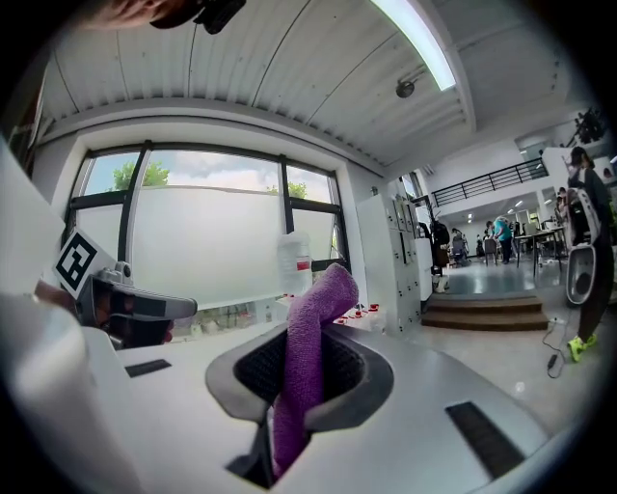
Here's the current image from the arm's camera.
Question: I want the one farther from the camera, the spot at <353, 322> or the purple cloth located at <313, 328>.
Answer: The spot at <353, 322>

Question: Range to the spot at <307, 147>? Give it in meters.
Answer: 1.679 meters

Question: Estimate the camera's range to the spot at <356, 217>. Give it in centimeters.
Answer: 196.7 centimeters

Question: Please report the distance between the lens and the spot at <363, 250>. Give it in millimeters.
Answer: 1878 millimeters

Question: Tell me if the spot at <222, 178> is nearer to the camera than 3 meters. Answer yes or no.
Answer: Yes

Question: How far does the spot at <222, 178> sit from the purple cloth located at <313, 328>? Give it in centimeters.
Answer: 181.7 centimeters

